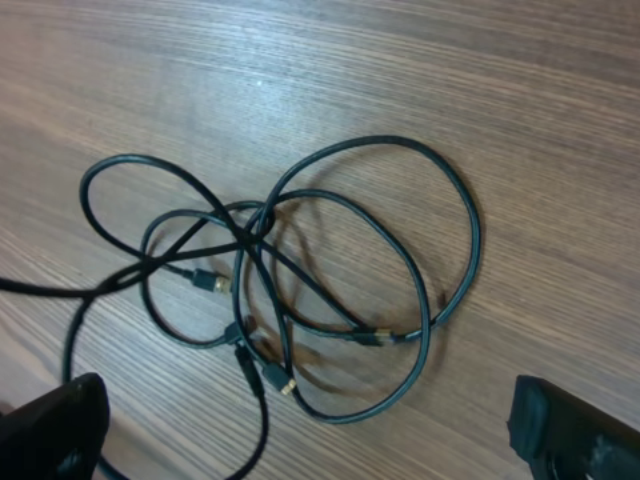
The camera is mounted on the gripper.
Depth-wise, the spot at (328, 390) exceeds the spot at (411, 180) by 1.7 inches.
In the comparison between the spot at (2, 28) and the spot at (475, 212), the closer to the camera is the spot at (475, 212).
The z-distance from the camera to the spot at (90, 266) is 16.7 inches.
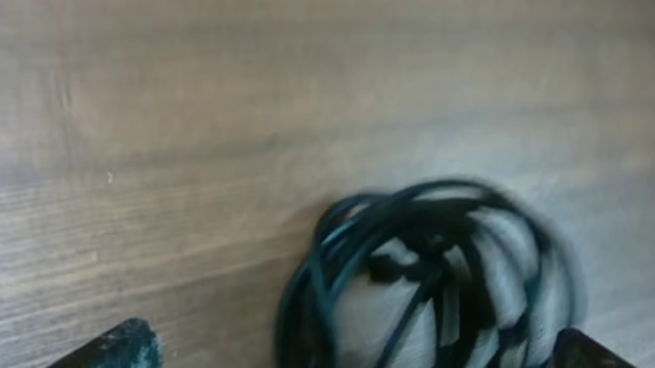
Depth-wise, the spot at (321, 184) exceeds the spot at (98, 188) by 1.6 inches.
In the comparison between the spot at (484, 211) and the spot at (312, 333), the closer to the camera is the spot at (312, 333).
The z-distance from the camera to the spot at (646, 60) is 15.7 inches.
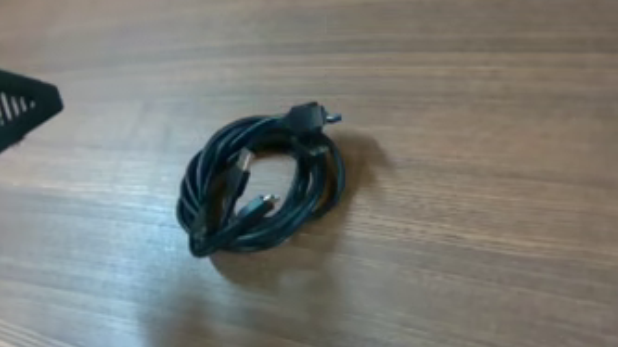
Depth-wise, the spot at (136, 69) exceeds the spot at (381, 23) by 3.1 inches.
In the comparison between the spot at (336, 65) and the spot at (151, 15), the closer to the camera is the spot at (336, 65).
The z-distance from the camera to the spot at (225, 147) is 18.3 inches.
